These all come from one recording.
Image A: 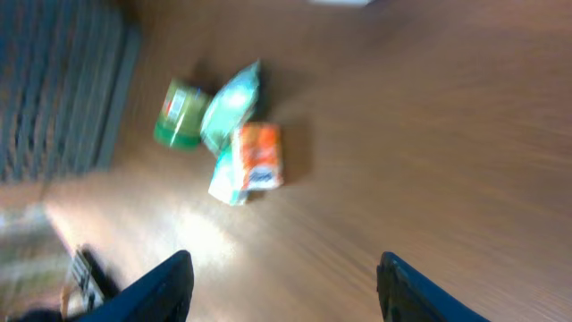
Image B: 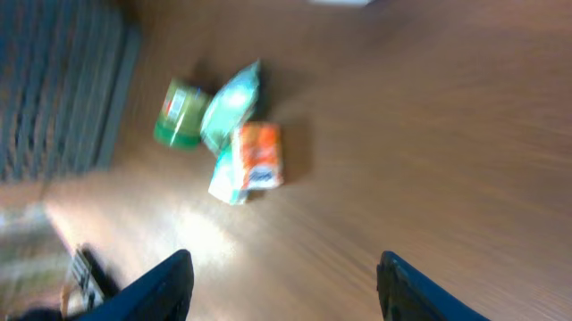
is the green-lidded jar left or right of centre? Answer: Left
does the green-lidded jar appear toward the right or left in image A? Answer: Left
